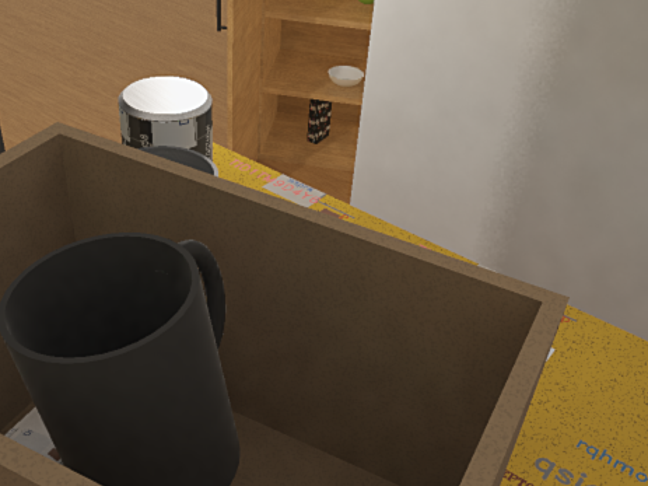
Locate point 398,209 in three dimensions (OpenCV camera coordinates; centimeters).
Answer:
(9.7, -4.3, 103.2)

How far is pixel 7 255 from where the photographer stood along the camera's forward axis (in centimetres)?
43.7

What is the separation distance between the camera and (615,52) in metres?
0.781

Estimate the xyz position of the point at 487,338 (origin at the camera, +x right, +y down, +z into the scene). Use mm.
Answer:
(80, 47, 381)

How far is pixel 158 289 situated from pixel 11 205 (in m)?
0.118

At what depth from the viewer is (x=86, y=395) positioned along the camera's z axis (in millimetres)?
299

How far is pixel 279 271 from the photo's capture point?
16.63 inches

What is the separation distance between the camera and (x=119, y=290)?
37.1 cm

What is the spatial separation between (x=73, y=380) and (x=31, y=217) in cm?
18.0

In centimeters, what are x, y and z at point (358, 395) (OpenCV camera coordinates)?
(2.0, 8.8, 44.4)

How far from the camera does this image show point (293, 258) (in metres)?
0.413

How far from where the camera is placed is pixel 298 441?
48.9cm

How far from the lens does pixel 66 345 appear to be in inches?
14.45

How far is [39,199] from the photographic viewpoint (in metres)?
0.448
